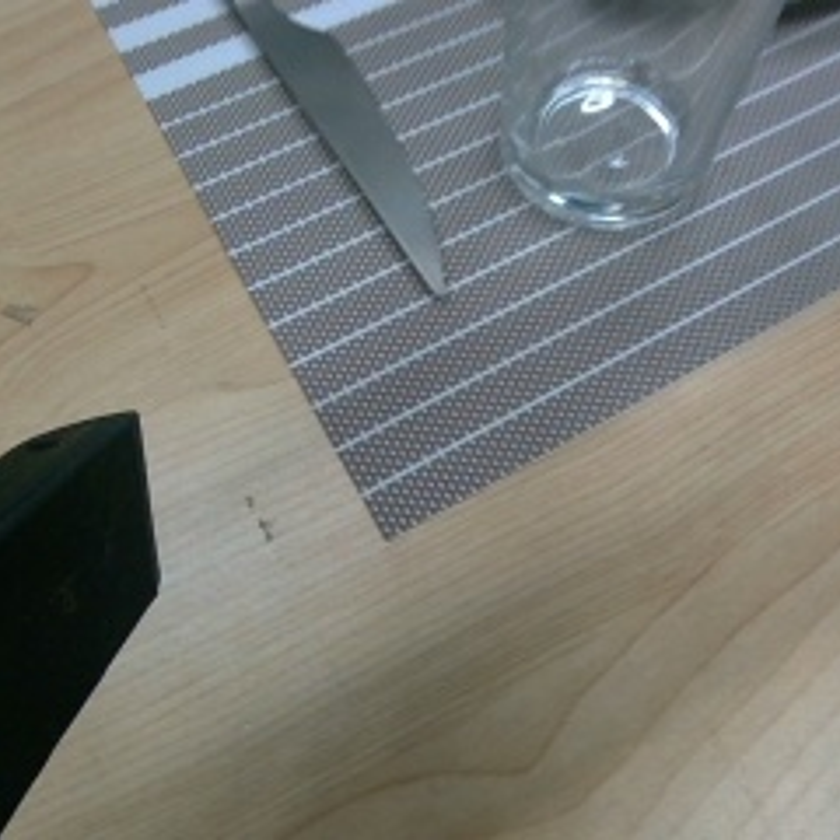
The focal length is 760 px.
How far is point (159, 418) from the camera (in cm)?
18.4
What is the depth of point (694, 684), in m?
0.16
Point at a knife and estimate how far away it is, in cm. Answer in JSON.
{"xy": [313, 64], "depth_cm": 22.4}
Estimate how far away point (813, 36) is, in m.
0.23
